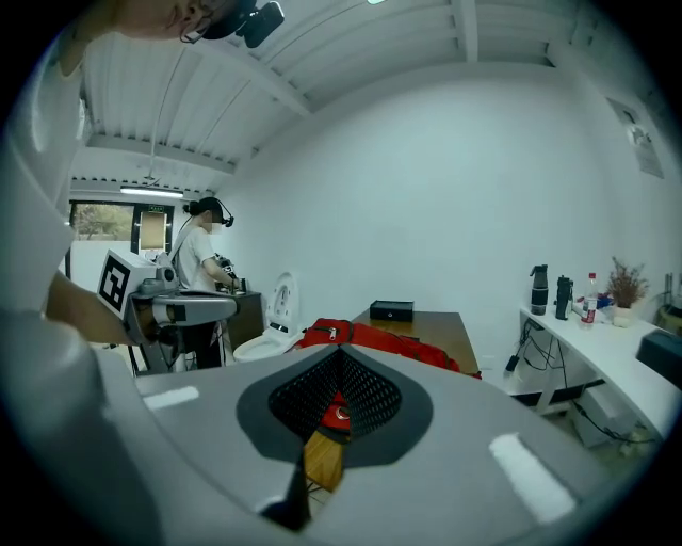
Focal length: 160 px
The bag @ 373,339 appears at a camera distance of 41.1cm.
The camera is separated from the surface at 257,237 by 180.9cm.
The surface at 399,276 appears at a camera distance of 99.5cm.
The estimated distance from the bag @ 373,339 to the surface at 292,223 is 134.6cm.
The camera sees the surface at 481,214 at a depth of 72.2cm.
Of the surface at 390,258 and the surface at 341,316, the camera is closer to the surface at 390,258.
